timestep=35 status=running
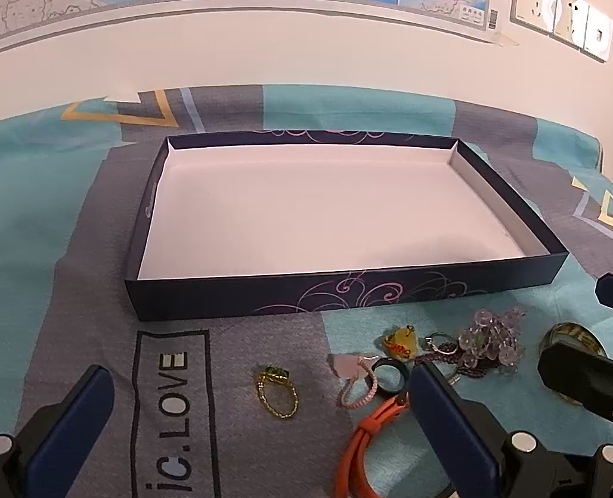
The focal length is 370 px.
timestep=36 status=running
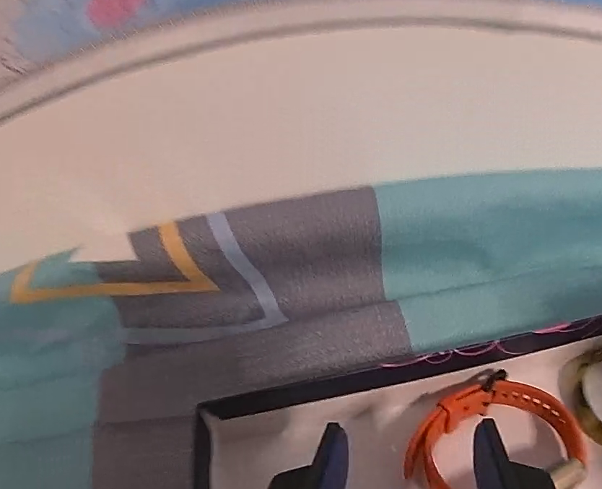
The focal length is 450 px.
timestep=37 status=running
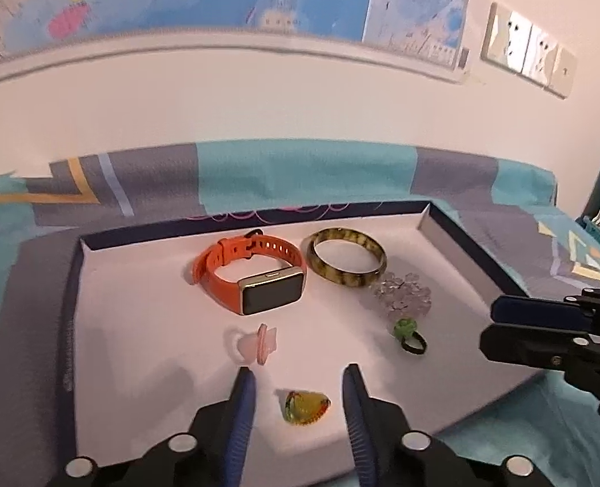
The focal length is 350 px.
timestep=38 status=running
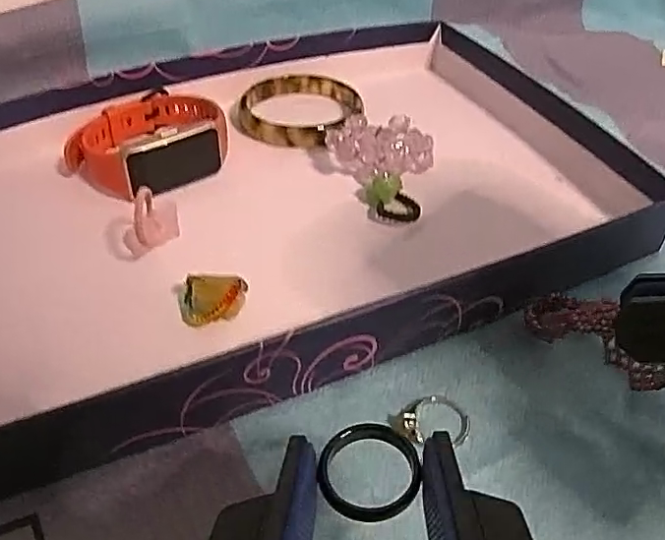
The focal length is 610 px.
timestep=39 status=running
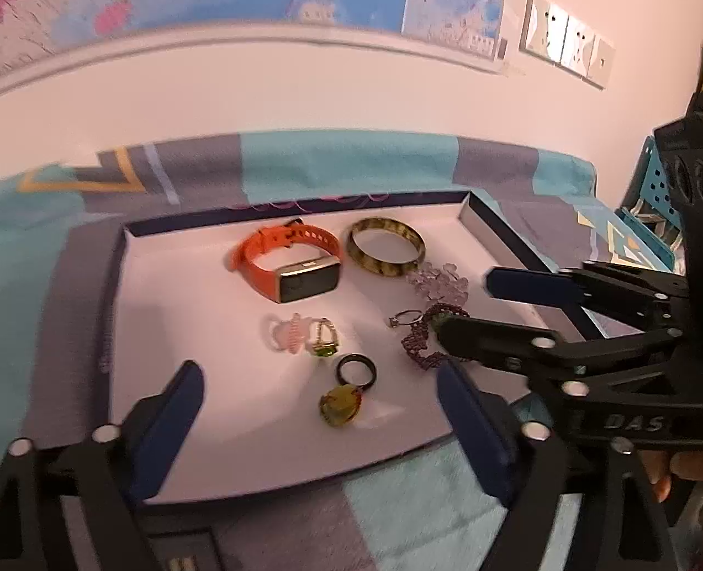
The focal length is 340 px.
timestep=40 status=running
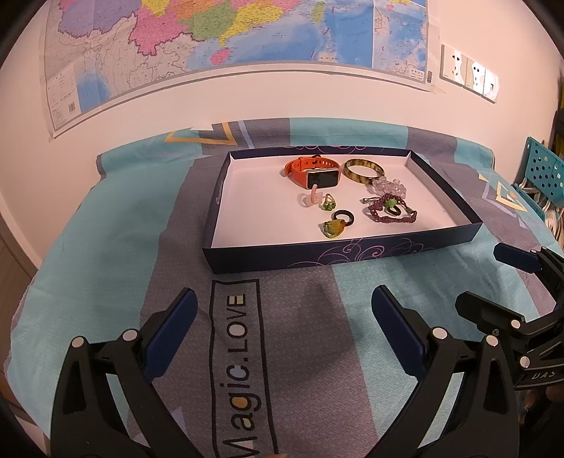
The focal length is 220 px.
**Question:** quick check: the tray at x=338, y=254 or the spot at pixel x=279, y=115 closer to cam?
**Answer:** The tray at x=338, y=254.

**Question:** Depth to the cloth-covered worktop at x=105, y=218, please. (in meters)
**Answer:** 0.236 m.

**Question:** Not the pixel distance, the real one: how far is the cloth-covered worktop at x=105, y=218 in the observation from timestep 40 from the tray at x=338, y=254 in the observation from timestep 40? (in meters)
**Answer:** 0.312 m.

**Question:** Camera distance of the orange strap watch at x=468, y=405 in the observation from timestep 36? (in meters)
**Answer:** 0.165 m.

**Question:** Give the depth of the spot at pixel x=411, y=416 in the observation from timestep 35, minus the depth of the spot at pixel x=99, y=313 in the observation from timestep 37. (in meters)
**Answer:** -0.031 m.

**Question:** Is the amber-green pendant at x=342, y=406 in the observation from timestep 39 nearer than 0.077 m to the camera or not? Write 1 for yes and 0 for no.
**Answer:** 0

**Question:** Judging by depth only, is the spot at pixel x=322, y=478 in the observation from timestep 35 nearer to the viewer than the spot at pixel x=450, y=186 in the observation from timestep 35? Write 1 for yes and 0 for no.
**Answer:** 1

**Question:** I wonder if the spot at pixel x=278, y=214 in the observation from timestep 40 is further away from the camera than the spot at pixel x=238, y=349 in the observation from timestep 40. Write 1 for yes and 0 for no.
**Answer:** 1

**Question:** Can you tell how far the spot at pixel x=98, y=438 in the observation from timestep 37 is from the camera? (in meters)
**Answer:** 0.129 m.

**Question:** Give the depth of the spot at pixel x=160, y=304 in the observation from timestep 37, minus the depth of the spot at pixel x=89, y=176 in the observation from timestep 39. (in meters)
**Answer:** -0.032 m.

